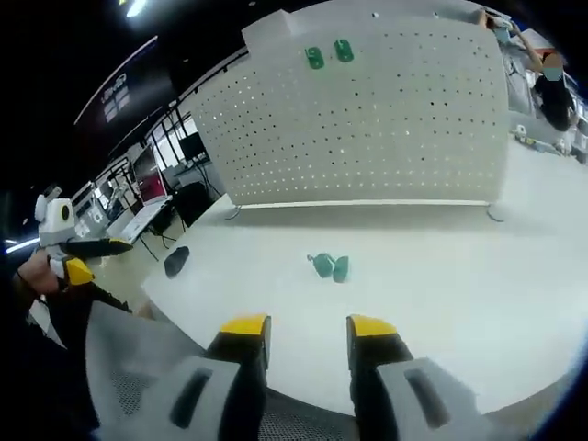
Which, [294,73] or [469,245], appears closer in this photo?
[469,245]

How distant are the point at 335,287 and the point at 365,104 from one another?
301 millimetres

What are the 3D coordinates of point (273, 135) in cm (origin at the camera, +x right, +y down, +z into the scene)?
(-6.9, -19.1, 37.7)

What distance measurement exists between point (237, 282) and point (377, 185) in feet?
1.08

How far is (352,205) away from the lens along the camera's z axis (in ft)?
1.38

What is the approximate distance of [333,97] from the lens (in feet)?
0.93

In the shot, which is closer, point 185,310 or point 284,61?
point 284,61

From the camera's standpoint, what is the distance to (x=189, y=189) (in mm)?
2307

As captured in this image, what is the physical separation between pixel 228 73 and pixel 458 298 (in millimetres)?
575

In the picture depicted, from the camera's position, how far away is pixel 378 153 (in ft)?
1.06

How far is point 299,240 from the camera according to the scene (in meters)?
0.38

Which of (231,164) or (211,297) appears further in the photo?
(231,164)

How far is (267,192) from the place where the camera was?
19.40 inches

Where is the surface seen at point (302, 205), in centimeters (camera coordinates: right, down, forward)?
(-0.8, -4.9, 47.7)

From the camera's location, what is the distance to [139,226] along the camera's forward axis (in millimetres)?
537

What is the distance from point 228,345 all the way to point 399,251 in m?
0.28

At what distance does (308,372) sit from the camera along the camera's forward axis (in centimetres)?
18.0
